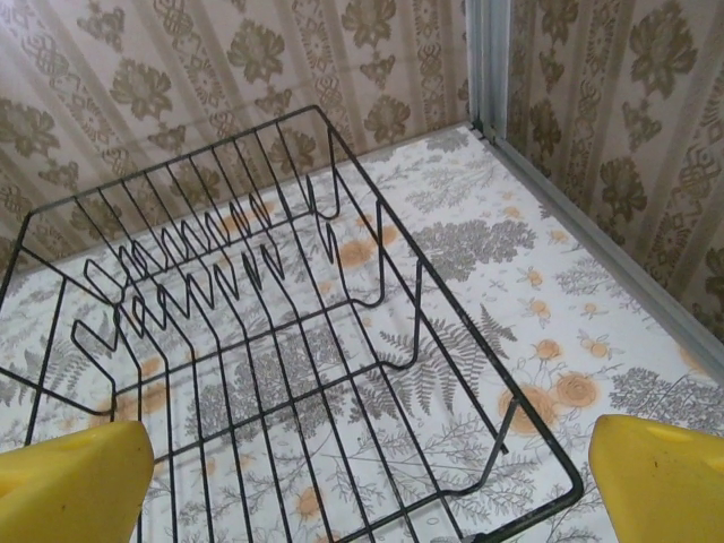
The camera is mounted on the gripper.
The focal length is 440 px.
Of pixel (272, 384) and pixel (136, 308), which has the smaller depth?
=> pixel (272, 384)
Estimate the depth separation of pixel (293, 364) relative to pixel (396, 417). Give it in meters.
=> 0.054
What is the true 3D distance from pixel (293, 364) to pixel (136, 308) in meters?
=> 0.219
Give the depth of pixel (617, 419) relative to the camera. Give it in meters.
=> 0.087
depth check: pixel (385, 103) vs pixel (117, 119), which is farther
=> pixel (385, 103)
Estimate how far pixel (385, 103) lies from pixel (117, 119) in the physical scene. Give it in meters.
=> 0.340
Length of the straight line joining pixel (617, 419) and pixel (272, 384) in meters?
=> 0.345
